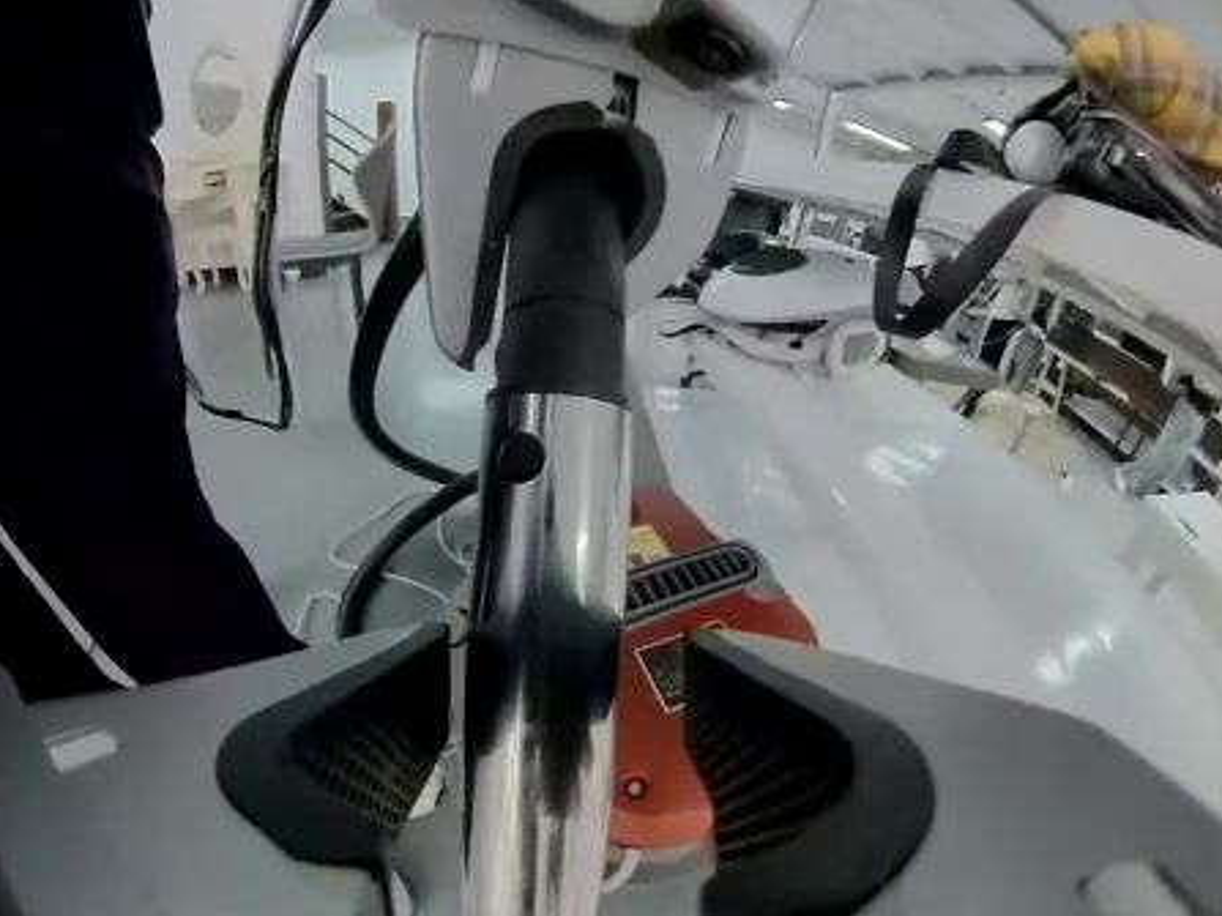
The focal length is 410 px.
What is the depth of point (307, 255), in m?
1.116
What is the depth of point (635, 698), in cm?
19.1
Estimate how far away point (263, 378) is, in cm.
129.2
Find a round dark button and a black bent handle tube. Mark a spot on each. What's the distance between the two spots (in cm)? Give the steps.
Round dark button: at (520, 463), depth ≈ 9.8 cm
Black bent handle tube: at (561, 343), depth ≈ 8.9 cm
Offset across the image ≈ 2.9 cm
Depth offset = 9.8 - 8.9 = 0.9 cm
Straight-line distance = sqrt(offset across the image^2 + depth offset^2) = sqrt(2.9^2 + 0.9^2) = 3.0 cm
